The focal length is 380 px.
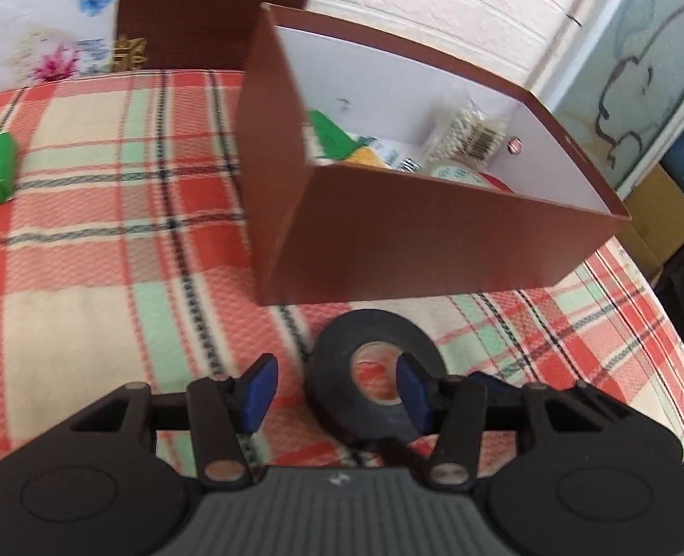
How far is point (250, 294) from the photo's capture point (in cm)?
20.5

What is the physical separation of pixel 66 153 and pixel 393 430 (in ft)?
0.921

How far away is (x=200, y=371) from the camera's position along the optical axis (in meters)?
0.169

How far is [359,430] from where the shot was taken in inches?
6.47

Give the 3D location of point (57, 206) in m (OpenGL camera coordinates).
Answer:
(-0.181, 0.045, -0.190)

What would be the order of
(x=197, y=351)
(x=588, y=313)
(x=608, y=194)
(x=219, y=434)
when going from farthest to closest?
(x=588, y=313), (x=608, y=194), (x=197, y=351), (x=219, y=434)

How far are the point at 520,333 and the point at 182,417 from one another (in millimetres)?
248

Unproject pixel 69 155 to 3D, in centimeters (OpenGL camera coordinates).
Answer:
(-19.7, 8.7, -21.3)

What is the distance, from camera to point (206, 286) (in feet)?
0.647

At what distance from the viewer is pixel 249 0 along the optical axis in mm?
310

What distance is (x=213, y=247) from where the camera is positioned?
0.214 metres

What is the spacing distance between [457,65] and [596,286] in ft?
0.900

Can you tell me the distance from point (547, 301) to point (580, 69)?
611mm

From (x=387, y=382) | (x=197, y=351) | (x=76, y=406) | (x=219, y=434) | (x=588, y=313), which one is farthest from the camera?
(x=588, y=313)

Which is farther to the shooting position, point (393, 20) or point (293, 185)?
point (393, 20)

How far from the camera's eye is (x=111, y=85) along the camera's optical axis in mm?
273

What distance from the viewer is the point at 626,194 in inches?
46.54

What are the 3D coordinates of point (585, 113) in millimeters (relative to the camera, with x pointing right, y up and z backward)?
(587, 391, -714)

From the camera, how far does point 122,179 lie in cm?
22.1

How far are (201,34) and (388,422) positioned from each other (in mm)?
392

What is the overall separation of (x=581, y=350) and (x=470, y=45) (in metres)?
0.478

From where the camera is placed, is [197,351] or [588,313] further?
[588,313]

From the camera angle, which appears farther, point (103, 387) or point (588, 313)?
point (588, 313)
